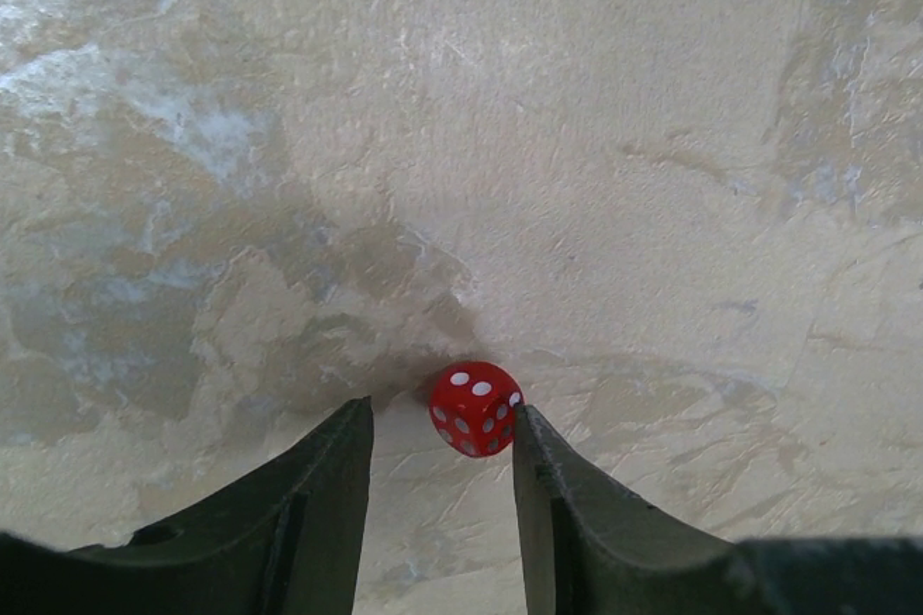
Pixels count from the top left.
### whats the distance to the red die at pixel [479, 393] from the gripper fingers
0.01 meters.

